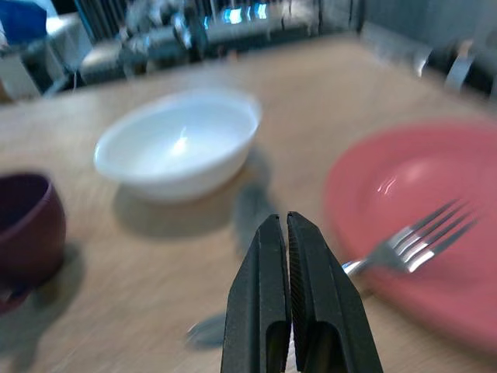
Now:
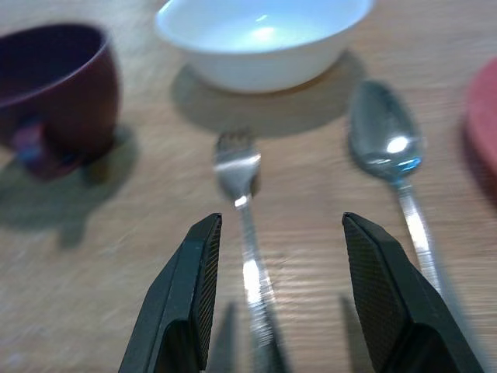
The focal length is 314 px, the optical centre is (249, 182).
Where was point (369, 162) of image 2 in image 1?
hidden
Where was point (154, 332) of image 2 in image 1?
on the gripper
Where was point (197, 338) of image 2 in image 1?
on the gripper
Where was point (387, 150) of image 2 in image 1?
hidden
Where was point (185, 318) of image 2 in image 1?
on the gripper
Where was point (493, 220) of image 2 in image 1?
hidden
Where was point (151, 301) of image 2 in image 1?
on the gripper
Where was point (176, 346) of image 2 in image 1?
on the gripper
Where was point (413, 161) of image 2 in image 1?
hidden
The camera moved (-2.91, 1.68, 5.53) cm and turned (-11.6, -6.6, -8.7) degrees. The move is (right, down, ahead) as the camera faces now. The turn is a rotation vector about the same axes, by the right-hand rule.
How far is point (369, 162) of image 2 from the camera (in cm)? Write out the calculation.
Match in image 1: hidden, so can't triangulate
Estimated depth ≈ 17.0 cm
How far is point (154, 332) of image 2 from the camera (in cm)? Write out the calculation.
Match in image 1: it moves with the camera, so can't triangulate
Estimated depth ≈ 6.2 cm
